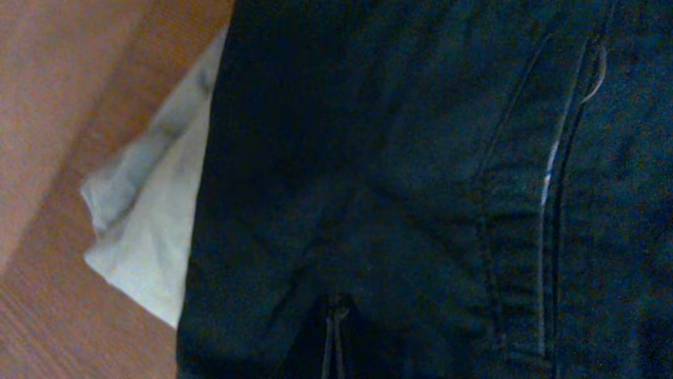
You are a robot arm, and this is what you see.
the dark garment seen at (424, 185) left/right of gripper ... Right
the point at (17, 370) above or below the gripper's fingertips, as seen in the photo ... Below
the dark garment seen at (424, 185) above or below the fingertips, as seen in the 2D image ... Above
